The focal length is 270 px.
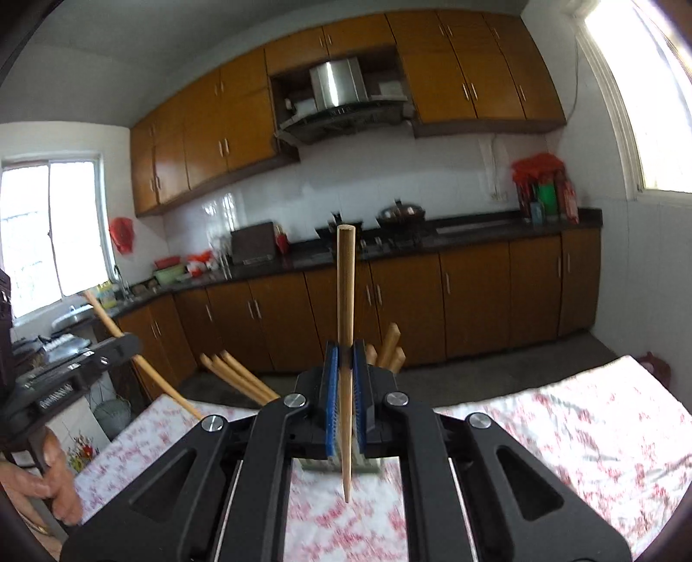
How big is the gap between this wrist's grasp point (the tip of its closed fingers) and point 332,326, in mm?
1438

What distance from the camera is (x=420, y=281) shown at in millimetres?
1385

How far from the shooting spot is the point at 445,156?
167.9cm

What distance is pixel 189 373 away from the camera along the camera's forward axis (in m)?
1.778

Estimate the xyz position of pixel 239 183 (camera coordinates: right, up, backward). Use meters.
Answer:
(-0.894, 0.819, -2.022)

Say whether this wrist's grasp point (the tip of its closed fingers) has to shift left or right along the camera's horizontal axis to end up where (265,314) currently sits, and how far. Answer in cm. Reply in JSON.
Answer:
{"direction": "left", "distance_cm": 49.8}

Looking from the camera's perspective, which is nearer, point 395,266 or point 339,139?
point 395,266

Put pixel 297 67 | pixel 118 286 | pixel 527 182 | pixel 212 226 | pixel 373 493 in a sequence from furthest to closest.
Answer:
1. pixel 212 226
2. pixel 118 286
3. pixel 527 182
4. pixel 297 67
5. pixel 373 493

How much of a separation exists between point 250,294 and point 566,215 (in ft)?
7.019

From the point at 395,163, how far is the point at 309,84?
0.931m

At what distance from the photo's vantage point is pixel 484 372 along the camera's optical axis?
1.335 meters

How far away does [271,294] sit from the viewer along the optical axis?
156.4cm

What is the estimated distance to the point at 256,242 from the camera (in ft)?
6.675

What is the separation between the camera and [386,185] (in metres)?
1.818

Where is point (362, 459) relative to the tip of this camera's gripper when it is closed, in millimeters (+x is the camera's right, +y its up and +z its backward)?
(22, -217, -188)

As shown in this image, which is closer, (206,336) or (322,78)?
(322,78)

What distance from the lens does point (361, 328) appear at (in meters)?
1.519

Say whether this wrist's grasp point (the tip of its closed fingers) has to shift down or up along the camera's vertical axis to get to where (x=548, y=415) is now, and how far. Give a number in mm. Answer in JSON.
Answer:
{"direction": "down", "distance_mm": 196}

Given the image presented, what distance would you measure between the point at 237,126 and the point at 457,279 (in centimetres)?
173.5

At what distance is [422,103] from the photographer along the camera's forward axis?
4.253 ft

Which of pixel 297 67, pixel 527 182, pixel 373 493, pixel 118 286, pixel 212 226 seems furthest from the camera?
pixel 212 226

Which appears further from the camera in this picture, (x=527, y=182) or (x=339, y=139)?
(x=339, y=139)

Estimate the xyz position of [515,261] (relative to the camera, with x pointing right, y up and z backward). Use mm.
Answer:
(931, 107, -1248)

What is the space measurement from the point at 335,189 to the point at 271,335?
1120 mm

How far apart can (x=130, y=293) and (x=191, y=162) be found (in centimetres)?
120.2

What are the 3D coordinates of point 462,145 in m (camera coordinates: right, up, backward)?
(0.847, 0.984, -1.632)

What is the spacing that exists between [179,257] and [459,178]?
2474 mm
